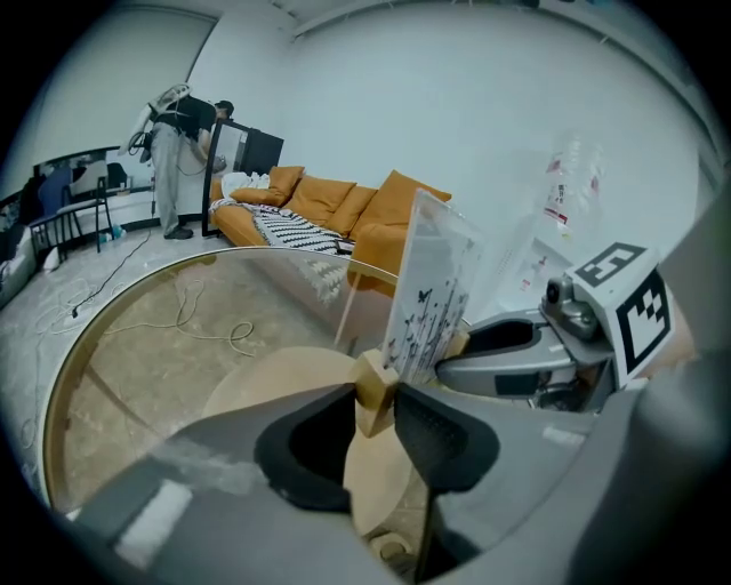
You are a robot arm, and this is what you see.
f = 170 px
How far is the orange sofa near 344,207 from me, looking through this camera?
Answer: Approximately 35.6 in.
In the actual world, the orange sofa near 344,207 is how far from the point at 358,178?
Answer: Approximately 11.7 in.
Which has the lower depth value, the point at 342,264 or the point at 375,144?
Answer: The point at 342,264.
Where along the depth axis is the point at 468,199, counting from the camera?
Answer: Approximately 29.4 in.
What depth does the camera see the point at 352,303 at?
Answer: Approximately 18.7 in.
